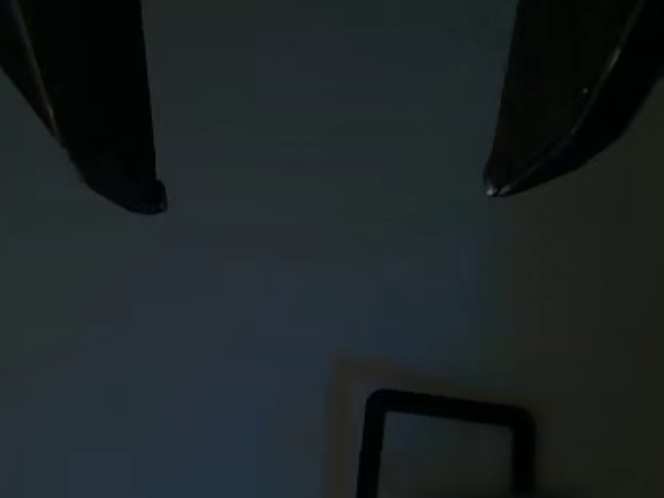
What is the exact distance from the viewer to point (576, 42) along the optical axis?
3.46 inches

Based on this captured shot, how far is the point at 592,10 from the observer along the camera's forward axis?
8.4 cm

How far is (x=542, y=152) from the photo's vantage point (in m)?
0.10

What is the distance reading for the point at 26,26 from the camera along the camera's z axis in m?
0.07

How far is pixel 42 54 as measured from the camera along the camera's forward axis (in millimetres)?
75

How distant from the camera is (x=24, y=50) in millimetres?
75

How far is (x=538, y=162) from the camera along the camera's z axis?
0.329 ft

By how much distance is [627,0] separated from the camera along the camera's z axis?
0.08 meters
